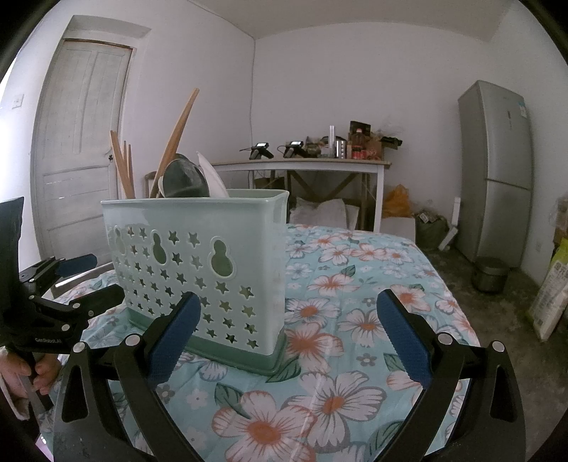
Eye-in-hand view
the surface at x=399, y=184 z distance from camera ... 2.01 m
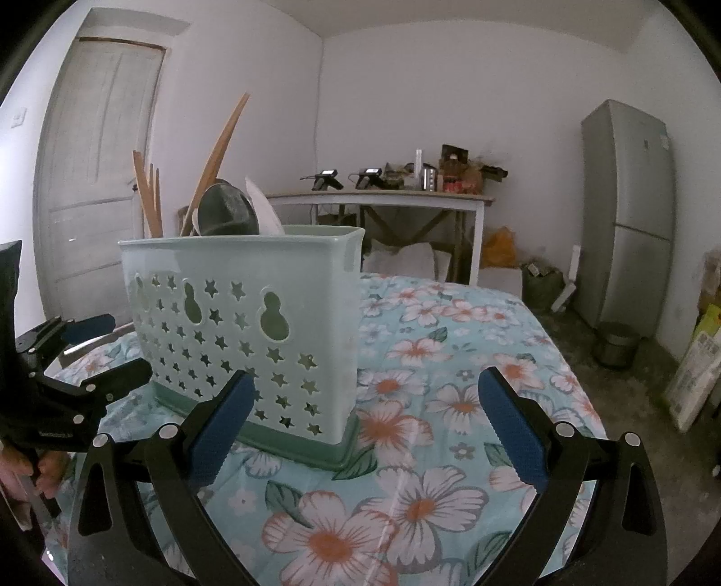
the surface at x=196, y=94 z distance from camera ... 1.25 m
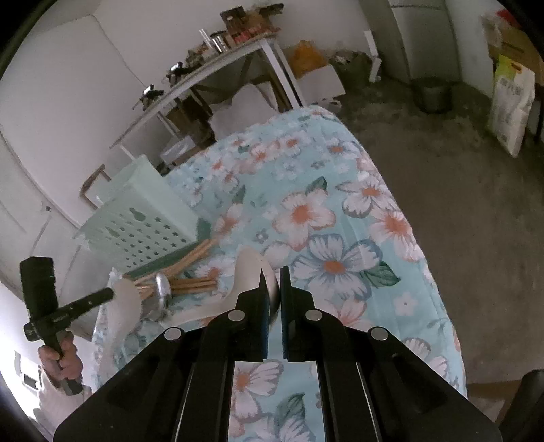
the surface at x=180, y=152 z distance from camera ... 1.26 m
